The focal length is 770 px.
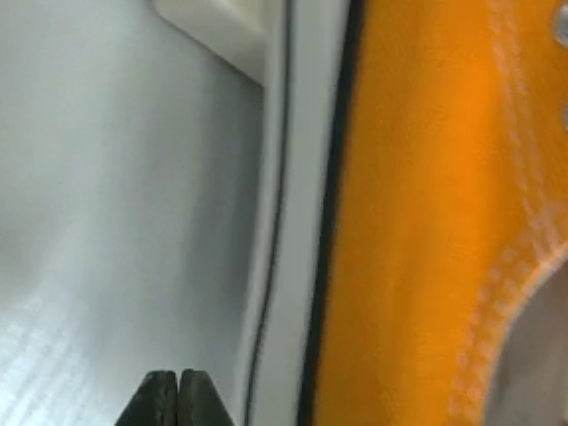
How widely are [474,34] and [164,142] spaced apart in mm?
77

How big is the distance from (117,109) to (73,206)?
0.025m

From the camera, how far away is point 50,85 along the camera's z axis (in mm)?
170

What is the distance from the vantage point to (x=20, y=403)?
17.2 cm

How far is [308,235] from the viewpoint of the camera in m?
0.154

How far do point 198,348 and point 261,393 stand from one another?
0.150ft

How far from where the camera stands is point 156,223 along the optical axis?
0.190 metres

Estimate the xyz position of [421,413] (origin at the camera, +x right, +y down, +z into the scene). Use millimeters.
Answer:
(24, 36, 138)

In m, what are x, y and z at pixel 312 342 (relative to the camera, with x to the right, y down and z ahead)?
(0.005, 0.025, 0.151)

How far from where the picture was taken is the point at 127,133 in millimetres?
183

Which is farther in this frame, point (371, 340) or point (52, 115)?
point (52, 115)

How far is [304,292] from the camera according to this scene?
0.153 m

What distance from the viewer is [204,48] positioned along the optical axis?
0.635 feet

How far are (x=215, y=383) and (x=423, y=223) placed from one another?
0.088 metres

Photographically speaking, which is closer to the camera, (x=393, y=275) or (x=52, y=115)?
(x=393, y=275)

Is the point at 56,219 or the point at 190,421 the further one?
the point at 56,219

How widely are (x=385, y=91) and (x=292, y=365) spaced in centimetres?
5.5

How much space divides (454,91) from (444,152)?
0.036 ft

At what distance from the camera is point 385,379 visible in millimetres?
141

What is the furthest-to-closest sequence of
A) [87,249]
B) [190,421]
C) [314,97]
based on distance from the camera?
[87,249] > [314,97] > [190,421]

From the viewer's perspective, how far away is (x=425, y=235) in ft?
0.466

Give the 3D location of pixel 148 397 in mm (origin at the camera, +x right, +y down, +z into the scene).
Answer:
(-22, 30, 123)

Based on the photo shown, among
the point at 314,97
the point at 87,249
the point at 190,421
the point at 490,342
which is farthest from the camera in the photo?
the point at 87,249
